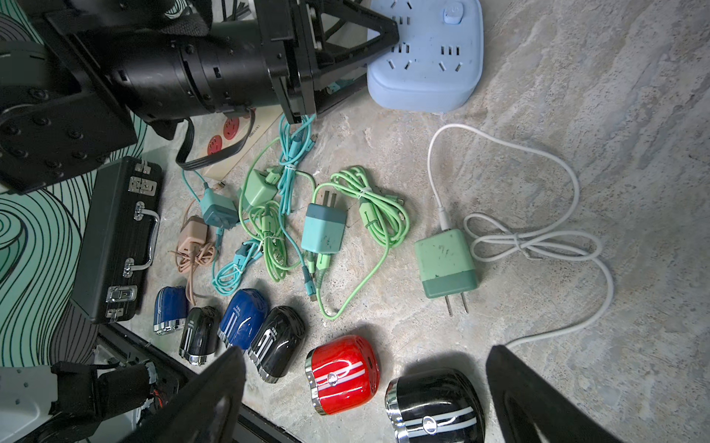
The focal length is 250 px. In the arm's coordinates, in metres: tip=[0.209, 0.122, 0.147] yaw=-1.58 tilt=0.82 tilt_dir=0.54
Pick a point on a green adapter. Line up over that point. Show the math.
Green adapter: pixel (447, 270)
Going straight down, the gripper lands at: (443, 313)
Error right in the picture ≈ 0.011 m
Error up in the picture ≈ 0.035 m
Picture right, in the arm's axes = (cos(yaw), sin(yaw)) = (cos(-1.58), sin(-1.58)) = (-0.009, -1.000)
Picture up, in the arm's axes = (-sin(yaw), cos(yaw)) = (1.000, -0.009)
Move = error right × picture right + error up × picture up = 0.011 × (-0.009, -1.000) + 0.035 × (1.000, -0.009) = (0.035, -0.011) m
New position = tip + move = (0.209, 0.122) + (0.035, -0.011) = (0.244, 0.111) m
Distance to move = √(0.035² + (-0.011)²) = 0.037 m
Lined up before the move (within 0.02 m)? 0.037 ≥ 0.02, so no
